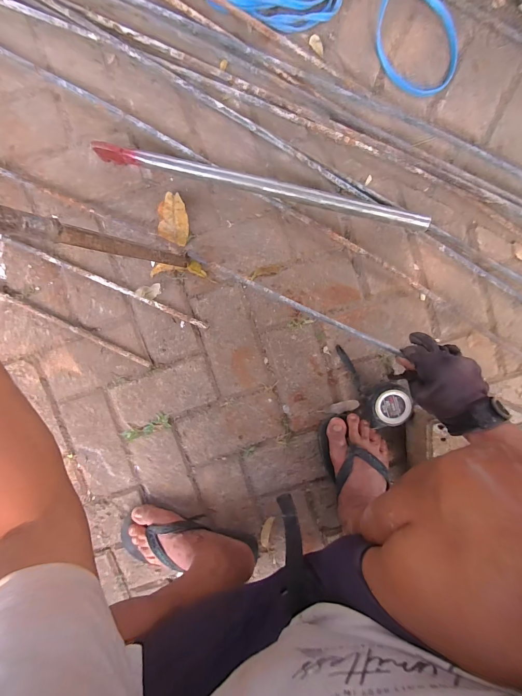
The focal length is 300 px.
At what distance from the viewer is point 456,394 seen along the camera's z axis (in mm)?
393

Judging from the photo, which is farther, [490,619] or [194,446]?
[194,446]

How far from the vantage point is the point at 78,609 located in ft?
0.698

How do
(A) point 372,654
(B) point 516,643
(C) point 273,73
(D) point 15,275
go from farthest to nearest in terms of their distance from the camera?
1. (D) point 15,275
2. (C) point 273,73
3. (A) point 372,654
4. (B) point 516,643

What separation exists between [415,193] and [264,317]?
34.6cm

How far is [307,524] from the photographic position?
589mm

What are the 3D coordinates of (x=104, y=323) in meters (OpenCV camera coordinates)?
(-0.296, -0.046, 0.558)

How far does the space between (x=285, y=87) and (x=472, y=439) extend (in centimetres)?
61.1

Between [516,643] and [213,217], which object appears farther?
[213,217]

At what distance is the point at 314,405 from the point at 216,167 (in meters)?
0.455

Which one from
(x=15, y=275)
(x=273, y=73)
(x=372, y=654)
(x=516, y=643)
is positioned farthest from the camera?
(x=15, y=275)

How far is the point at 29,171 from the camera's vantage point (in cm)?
52.7

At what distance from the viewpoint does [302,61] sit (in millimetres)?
485

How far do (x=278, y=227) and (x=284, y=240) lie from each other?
2.5cm

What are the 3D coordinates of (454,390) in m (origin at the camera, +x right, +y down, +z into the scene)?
(0.257, 0.056, 0.393)

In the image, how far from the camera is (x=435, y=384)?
1.322ft

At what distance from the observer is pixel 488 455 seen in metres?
0.210

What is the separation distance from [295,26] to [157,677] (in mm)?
868

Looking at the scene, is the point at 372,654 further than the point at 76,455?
No

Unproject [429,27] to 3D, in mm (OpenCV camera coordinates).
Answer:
(275, -522, 483)

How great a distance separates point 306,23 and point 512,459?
680 mm

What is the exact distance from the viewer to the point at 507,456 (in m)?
0.204

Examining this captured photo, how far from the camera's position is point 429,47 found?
48.9cm
